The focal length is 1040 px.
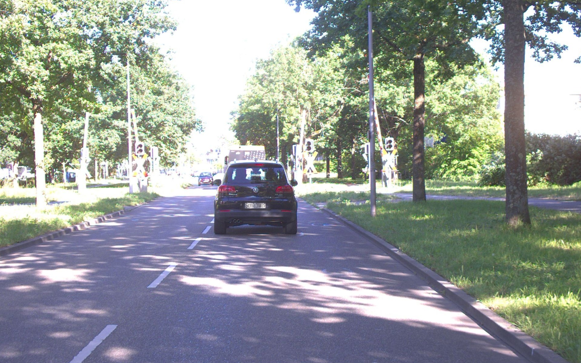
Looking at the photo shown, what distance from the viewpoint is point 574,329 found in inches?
335

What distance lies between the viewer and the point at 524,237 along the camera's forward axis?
17833 mm

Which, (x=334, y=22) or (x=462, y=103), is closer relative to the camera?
(x=334, y=22)

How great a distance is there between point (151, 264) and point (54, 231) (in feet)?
29.3

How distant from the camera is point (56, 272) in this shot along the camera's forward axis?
15.7 metres

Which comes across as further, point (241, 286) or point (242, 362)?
point (241, 286)

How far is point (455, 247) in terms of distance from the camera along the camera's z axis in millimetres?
16645

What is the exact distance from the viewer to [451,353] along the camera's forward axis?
8605mm

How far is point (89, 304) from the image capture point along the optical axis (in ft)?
38.2

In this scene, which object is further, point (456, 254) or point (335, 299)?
point (456, 254)

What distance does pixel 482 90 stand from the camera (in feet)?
223

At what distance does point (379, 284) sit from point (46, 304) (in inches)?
170

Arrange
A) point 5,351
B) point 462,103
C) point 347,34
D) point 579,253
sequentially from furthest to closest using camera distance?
point 462,103 > point 347,34 > point 579,253 > point 5,351

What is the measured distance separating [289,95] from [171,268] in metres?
56.8

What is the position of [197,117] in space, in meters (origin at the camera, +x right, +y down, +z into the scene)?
(-6.68, -4.53, 74.71)

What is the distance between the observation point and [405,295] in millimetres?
12433

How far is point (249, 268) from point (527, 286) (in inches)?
200

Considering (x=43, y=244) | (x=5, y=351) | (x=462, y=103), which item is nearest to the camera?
(x=5, y=351)

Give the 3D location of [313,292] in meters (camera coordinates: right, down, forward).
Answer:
(0.28, 1.33, 12.62)

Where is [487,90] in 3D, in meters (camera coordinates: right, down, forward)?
(12.84, -5.90, 67.76)

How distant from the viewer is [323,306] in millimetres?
11342

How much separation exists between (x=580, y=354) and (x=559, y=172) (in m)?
42.6

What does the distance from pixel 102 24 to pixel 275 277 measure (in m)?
22.1
